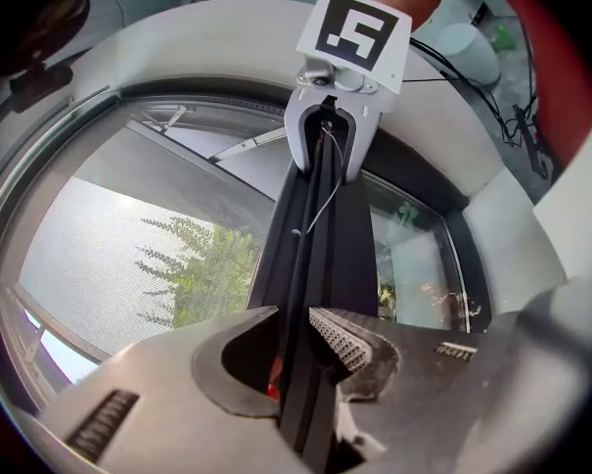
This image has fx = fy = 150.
[request] Out of the spot at pixel <338, 101> and the spot at pixel <212, 225>, which is closer in? Tell me briefly.
[reply] The spot at pixel <338, 101>, I think.
[request] Out of the spot at pixel <296, 132> and the spot at pixel <361, 120>, which is closer in? Tell me briefly.
[reply] The spot at pixel <361, 120>, I think.
[request] Out of the spot at pixel <186, 239> and the spot at pixel <295, 249>, which is closer in? Tell me briefly.
[reply] The spot at pixel <295, 249>, I think.
[request] What distance separates the spot at pixel <361, 120> from the spot at pixel <385, 108>? Answer in a sentence.
[reply] It comes to 28 millimeters.
